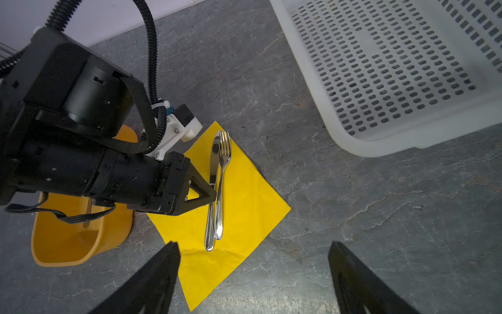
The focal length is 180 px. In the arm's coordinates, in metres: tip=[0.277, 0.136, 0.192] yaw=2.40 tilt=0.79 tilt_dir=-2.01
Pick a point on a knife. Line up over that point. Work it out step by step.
Knife: at (215, 160)
Going straight down, the gripper lands at: (286, 222)
Offset right in the image ≈ -0.119 m
Offset up in the image ≈ 0.096 m
Image right, in the arm's axes = (cos(yaw), sin(yaw)) = (cos(2.40), sin(2.40)) = (-0.737, 0.675)
Image up, in the arm's axes = (-sin(yaw), cos(yaw)) = (-0.675, -0.737)
Move = offset right × image right + offset up × image up = -0.119 × (-0.737, 0.675) + 0.096 × (-0.675, -0.737) = (0.023, -0.151) m
New position = tip + move = (0.277, 0.136) + (0.023, -0.151) = (0.300, -0.015) m
Distance to move = √(0.023² + (-0.151)²) = 0.153 m
Lined up before the move (within 0.02 m)? 0.153 ≥ 0.02, so no
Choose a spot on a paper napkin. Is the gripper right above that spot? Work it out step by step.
Paper napkin: at (245, 207)
Going straight down, the gripper lands at: (286, 222)
Offset right in the image ≈ -0.064 m
Offset up in the image ≈ 0.020 m
Image right, in the arm's axes = (cos(yaw), sin(yaw)) = (cos(2.40), sin(2.40)) = (-0.737, 0.675)
Image up, in the arm's axes = (-sin(yaw), cos(yaw)) = (-0.675, -0.737)
Move = offset right × image right + offset up × image up = -0.064 × (-0.737, 0.675) + 0.020 × (-0.675, -0.737) = (0.034, -0.058) m
New position = tip + move = (0.277, 0.136) + (0.034, -0.058) = (0.311, 0.078) m
Distance to move = √(0.034² + (-0.058)²) = 0.067 m
Lined up (within 0.02 m)? 0.067 ≥ 0.02, so no
